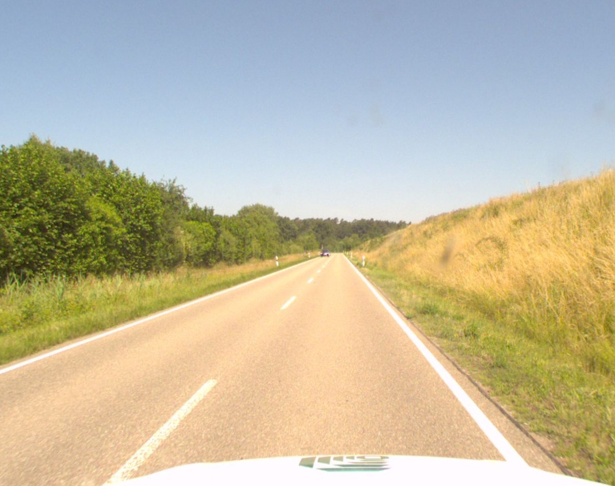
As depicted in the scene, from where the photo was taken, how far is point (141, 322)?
12.0 metres

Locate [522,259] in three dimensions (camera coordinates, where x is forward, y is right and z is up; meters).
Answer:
(14.64, 5.84, -0.44)

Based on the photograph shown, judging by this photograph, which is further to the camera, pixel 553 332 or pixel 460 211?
pixel 460 211

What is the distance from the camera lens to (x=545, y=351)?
27.6ft

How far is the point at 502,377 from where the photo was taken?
6.27 m

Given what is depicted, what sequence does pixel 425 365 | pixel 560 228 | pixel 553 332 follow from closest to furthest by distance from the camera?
pixel 425 365
pixel 553 332
pixel 560 228

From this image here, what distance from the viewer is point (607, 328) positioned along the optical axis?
8.68 m

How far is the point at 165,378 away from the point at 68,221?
842 inches

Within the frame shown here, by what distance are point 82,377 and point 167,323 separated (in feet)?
16.4

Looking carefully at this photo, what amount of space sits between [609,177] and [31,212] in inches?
936

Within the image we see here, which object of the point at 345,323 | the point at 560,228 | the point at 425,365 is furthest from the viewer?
the point at 560,228

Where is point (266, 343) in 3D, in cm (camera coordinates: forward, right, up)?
(916, -65, -163)

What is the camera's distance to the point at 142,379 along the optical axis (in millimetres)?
6656

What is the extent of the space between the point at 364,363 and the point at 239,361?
66.7 inches

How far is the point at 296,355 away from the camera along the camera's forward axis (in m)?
8.03

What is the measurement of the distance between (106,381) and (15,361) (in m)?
2.08

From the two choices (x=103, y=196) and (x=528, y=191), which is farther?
(x=103, y=196)

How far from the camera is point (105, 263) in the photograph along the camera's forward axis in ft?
101

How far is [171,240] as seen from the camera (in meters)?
40.9

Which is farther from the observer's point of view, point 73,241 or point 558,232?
point 73,241

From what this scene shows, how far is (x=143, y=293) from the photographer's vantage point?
19.6m

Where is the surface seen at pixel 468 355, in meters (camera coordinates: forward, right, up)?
(7.77, 2.32, -1.59)

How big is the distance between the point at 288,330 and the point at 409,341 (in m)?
2.58
